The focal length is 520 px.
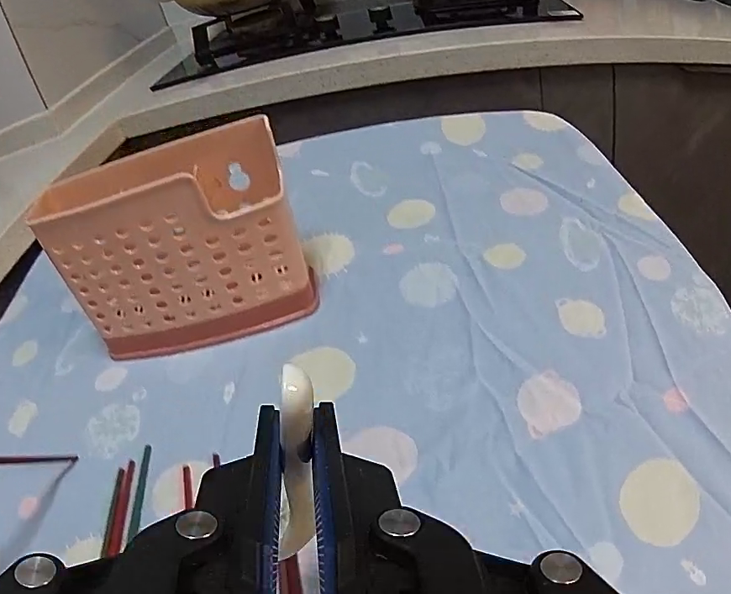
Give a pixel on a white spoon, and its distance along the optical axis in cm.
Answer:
(297, 402), 11.3 cm

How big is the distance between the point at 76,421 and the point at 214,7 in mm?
796

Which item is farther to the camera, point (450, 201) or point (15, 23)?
point (15, 23)

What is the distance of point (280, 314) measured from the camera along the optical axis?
396 millimetres

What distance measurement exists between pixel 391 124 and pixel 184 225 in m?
0.323

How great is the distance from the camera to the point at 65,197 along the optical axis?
0.352 meters

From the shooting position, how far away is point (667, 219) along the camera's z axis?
2.654ft

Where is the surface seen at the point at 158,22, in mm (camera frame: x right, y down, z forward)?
(-513, -713, 1131)

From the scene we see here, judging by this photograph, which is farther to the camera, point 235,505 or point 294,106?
point 294,106

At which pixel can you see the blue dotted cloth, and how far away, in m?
(548, 318), 0.352 m

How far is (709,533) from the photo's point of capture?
216 mm

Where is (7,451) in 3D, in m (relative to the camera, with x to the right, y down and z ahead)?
(-0.284, 0.127, 0.334)

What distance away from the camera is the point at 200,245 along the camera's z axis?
34.0cm

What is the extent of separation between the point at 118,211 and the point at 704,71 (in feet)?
2.662

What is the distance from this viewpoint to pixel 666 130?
2.307ft

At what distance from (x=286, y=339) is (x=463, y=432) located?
15.3 centimetres

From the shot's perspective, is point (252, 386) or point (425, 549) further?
point (252, 386)

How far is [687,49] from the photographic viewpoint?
23.62 inches

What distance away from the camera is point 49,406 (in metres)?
0.366
